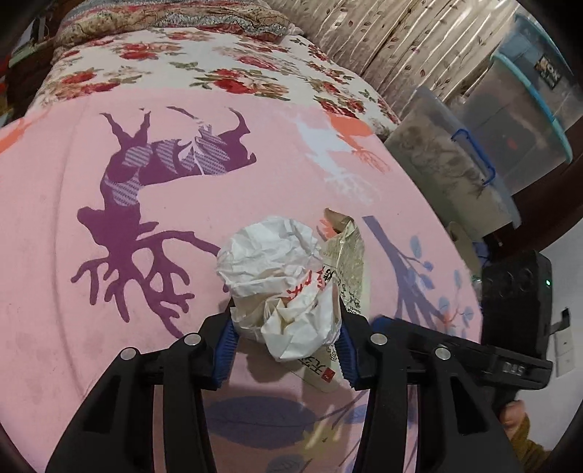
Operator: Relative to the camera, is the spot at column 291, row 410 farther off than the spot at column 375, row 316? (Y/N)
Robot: N.
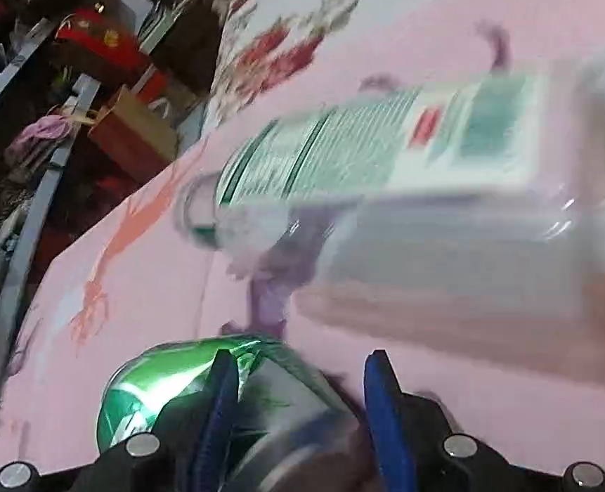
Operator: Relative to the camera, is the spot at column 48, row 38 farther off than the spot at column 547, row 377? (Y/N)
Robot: Y.
